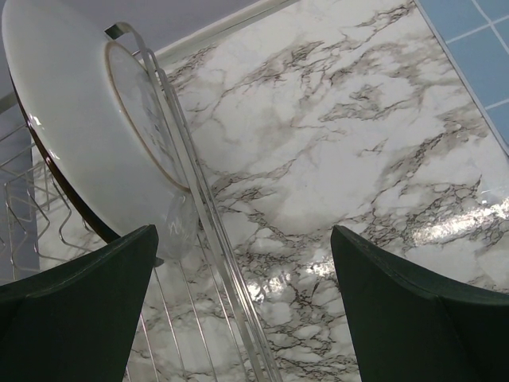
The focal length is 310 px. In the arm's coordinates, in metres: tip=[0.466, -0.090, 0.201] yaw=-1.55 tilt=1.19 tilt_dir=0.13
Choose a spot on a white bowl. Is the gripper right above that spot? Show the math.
White bowl: at (87, 99)
Spot straight below the gripper: (298, 263)
Error right in the image ≈ -0.085 m
Error up in the image ≈ 0.078 m
Image right, in the arm's axes = (cos(yaw), sin(yaw)) = (cos(-1.55), sin(-1.55)) = (0.021, -1.000)
Image up, in the arm's axes = (-sin(yaw), cos(yaw)) = (1.000, 0.021)
Move = error right × image right + error up × image up = -0.085 × (0.021, -1.000) + 0.078 × (1.000, 0.021) = (0.076, 0.087) m
Target = tip + move = (0.466, -0.090) + (0.076, 0.087) = (0.542, -0.003) m
Distance to move = √(0.076² + 0.087²) = 0.116 m
Lined up (within 0.02 m)? 0.116 ≥ 0.02, so no
